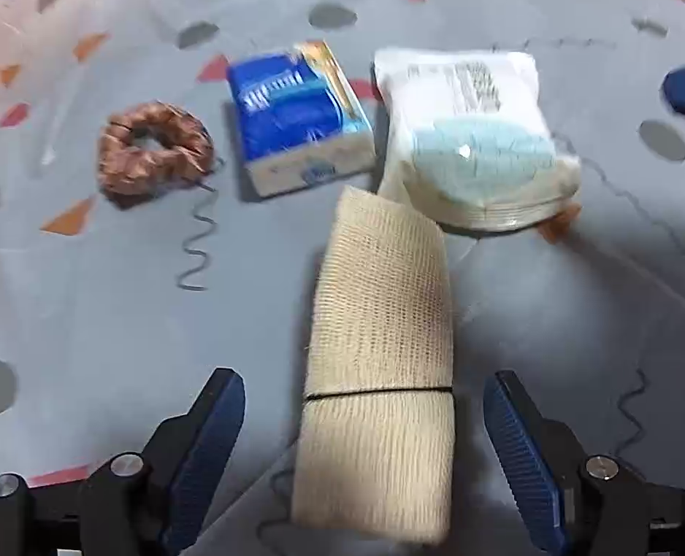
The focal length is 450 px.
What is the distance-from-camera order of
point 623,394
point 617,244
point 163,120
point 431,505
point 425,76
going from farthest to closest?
1. point 163,120
2. point 425,76
3. point 617,244
4. point 623,394
5. point 431,505

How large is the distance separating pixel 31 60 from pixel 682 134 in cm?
45.8

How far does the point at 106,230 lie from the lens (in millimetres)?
196

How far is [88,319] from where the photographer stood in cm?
17.3

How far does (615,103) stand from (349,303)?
0.196 m

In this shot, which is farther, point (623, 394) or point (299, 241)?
point (299, 241)

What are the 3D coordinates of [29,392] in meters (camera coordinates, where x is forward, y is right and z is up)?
(0.158, -0.138, -0.052)

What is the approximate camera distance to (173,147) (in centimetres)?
21.1

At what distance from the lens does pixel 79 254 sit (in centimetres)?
19.1

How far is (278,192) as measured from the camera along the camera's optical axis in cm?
19.1

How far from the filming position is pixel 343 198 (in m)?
0.146

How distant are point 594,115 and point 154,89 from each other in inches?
10.05

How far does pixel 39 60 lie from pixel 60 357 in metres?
0.249

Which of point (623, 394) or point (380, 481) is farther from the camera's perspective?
point (623, 394)

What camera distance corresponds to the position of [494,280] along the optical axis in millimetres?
163

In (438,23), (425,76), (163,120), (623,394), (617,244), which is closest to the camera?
(623,394)

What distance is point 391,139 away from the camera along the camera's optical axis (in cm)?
17.0

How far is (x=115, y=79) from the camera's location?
247 mm

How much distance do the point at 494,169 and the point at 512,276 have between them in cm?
4.1

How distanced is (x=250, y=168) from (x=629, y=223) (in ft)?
0.541

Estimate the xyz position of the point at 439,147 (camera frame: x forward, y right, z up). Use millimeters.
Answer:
(155, 35, 47)

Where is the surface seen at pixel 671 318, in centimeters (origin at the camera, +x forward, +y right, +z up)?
(14.5, 13.1, -1.8)

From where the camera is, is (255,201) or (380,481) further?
(255,201)
